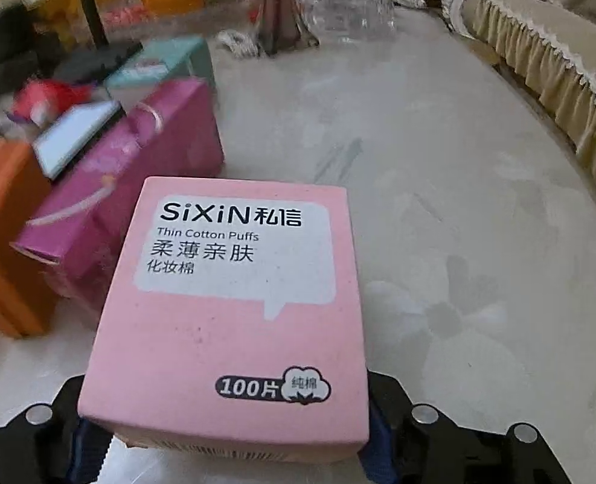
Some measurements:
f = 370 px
[INFO] point x=369, y=0 camera depth (inches): 13.9
[INFO] which nearer point x=296, y=10 vs point x=252, y=239: point x=252, y=239
[INFO] which farther point x=249, y=363 vs point x=41, y=328: point x=41, y=328
